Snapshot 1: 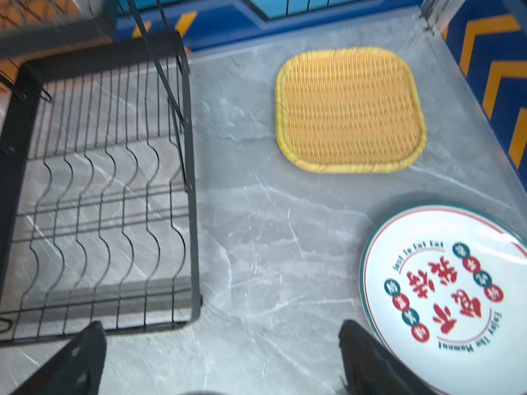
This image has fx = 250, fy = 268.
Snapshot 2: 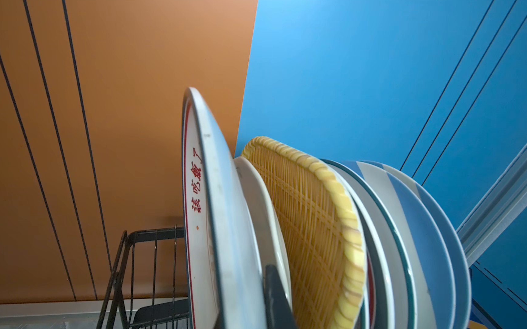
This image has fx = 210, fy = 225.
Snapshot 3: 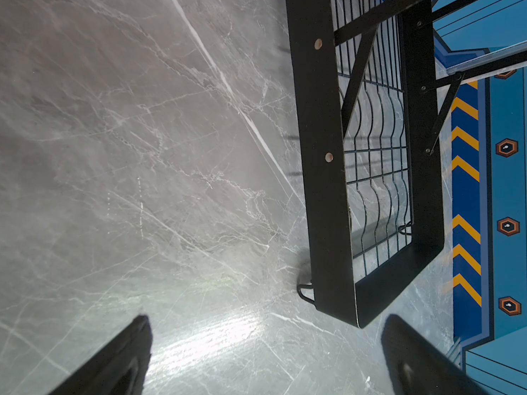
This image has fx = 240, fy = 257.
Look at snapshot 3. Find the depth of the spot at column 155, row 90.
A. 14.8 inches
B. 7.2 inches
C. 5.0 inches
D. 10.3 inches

B

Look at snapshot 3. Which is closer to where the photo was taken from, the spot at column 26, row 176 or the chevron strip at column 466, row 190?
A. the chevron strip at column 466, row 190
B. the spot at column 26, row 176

B

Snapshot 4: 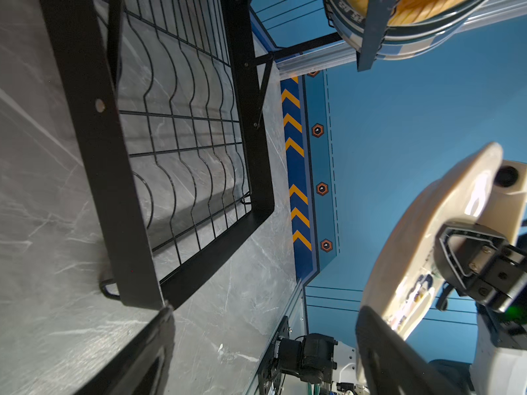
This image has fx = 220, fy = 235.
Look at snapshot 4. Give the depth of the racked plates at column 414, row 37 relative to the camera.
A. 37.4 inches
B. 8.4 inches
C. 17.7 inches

B

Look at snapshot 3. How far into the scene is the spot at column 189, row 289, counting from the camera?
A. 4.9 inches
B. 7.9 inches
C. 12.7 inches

B

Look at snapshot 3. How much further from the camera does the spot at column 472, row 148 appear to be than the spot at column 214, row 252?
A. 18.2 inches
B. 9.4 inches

A

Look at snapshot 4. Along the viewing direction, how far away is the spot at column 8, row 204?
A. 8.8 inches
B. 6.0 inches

B

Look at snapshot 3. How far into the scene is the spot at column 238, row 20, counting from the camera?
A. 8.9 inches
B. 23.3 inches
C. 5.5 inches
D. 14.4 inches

A

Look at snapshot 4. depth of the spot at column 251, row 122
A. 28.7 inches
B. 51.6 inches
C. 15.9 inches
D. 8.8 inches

C

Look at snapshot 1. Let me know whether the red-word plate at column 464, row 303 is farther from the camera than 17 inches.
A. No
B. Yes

A

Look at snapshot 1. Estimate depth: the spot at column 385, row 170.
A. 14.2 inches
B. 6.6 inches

A

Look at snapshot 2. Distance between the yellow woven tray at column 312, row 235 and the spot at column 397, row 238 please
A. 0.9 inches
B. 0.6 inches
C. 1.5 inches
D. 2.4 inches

D

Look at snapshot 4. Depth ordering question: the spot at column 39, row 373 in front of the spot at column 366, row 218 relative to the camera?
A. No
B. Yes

B

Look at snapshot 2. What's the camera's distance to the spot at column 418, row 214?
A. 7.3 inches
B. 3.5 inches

A

